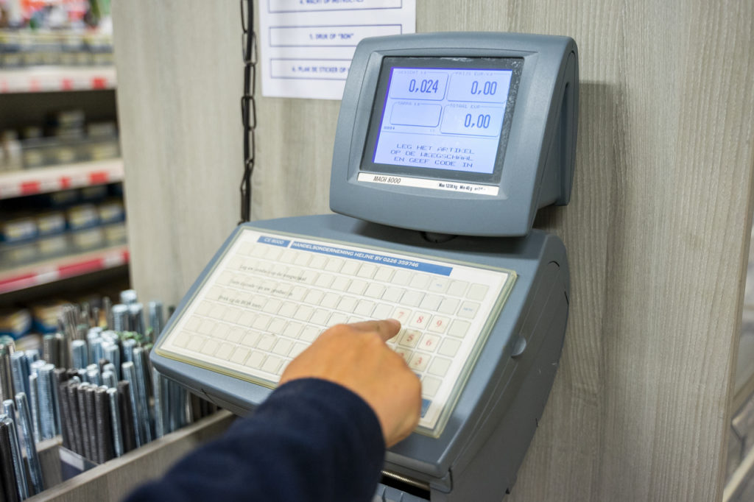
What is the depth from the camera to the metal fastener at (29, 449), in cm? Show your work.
Opposite edges: (20, 392), (38, 493)
True size parallel to the image plane ≈ 14.2 cm
Apparent size = √((38 − 20)² + (493 − 392)²) = 103 px
Focal length ≈ 640 px
Distance = focal length × true size ÷ apparent size = 640 × 14.2 ÷ 103 = 88.2 cm
